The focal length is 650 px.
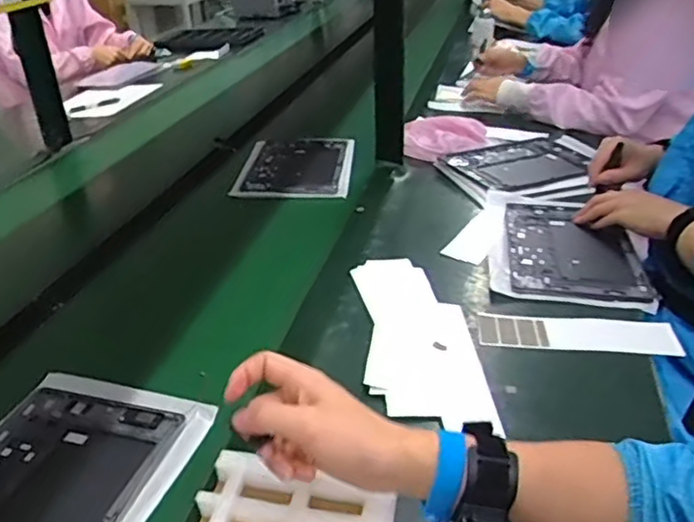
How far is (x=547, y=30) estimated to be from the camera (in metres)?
1.94

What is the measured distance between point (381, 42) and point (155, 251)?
490 millimetres

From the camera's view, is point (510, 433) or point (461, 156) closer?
point (510, 433)

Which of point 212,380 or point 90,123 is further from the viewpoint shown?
point 90,123

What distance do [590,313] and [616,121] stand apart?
0.64m

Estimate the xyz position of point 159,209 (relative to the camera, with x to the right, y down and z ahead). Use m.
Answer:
(-0.310, -0.085, 1.072)

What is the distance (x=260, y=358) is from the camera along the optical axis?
483 mm

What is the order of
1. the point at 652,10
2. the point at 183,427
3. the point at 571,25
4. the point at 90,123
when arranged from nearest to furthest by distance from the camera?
the point at 183,427 → the point at 652,10 → the point at 90,123 → the point at 571,25

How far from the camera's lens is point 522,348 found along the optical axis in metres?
0.70

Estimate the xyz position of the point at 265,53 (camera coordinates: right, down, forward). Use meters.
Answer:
(-0.290, -0.734, 2.290)

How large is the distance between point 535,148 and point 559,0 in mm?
1344

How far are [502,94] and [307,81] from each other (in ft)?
2.14

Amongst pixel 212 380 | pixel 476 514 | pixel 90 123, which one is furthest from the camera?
pixel 90 123

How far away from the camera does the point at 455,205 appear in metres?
1.01

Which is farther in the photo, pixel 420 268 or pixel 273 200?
pixel 273 200

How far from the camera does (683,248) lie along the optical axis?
2.630 ft

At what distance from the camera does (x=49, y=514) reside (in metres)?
0.53

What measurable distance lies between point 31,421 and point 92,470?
96 mm

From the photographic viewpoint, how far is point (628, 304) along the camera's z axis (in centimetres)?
76.0

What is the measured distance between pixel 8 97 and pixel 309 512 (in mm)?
1851

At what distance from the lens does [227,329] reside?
3.399 ft

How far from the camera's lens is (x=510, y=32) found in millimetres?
2018

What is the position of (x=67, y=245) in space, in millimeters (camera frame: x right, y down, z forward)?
(-554, -30, 1281)
